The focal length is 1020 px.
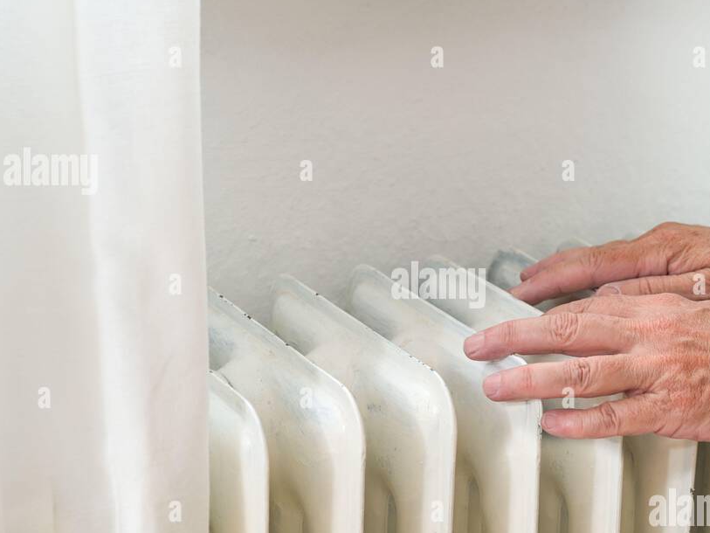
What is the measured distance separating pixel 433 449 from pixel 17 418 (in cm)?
26

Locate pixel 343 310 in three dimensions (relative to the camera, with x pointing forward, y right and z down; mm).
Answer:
(837, -9, 36)

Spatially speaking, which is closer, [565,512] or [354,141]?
[565,512]

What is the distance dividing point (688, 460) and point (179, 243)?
38 cm

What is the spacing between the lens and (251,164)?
903 millimetres

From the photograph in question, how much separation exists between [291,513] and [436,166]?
0.38 metres

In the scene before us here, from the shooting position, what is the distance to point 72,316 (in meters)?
0.64

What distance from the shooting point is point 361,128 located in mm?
925

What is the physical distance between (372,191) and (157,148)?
37 centimetres

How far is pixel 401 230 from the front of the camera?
96 centimetres

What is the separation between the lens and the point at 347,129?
921 millimetres

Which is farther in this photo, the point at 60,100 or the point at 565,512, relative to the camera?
the point at 565,512

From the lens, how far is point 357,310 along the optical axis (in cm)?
84

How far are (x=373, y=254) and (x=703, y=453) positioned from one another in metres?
0.35

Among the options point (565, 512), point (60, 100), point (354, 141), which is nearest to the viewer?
point (60, 100)

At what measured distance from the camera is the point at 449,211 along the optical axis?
3.17ft

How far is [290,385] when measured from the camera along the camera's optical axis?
27.7 inches

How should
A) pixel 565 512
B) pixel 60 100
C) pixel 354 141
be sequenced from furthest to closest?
pixel 354 141
pixel 565 512
pixel 60 100

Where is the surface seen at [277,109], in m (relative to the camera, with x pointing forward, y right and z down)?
(0.90, -0.07, -0.13)

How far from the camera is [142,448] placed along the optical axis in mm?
617

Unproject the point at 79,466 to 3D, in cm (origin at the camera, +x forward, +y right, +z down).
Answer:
(65, -17, 12)

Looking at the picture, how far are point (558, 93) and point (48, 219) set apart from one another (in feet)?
1.68
